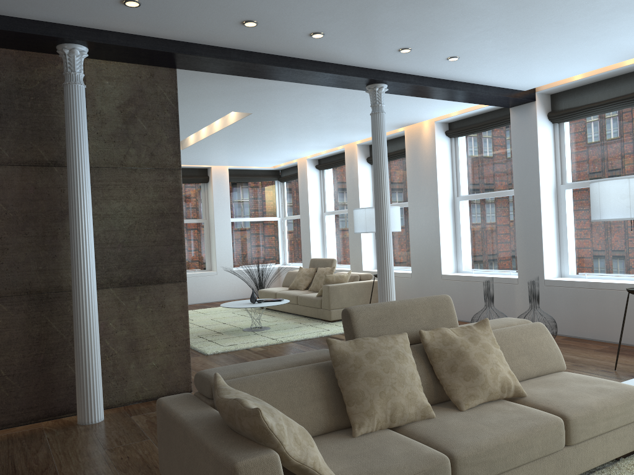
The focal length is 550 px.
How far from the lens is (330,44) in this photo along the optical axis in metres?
4.73

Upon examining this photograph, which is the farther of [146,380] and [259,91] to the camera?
[259,91]

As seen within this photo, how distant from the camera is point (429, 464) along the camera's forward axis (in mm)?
2313

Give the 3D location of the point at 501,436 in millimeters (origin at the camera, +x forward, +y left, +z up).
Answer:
(2563, -863, -929)

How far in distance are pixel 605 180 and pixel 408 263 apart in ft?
16.0

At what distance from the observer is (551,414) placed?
2810 mm

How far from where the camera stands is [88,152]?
4276mm

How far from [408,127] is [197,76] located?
431 centimetres

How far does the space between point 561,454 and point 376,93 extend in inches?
157

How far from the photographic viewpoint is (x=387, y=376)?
273 cm

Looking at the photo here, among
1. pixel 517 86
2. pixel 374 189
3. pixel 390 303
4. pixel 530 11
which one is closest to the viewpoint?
pixel 390 303

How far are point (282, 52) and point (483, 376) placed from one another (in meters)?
3.30

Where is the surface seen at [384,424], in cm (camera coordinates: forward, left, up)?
(267, -33, -91)

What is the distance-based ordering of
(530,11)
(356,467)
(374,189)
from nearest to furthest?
(356,467), (530,11), (374,189)

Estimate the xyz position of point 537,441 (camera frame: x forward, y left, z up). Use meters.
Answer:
(2.64, -1.06, -0.98)

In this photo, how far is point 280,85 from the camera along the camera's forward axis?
233 inches

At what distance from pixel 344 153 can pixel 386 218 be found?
5.44 m

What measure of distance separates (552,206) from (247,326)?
4.64 metres

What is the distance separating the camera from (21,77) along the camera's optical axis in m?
4.27

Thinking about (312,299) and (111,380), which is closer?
(111,380)

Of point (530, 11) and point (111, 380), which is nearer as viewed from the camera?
point (530, 11)

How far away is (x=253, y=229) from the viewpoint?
13021 mm

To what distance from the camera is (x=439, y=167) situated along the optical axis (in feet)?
27.4
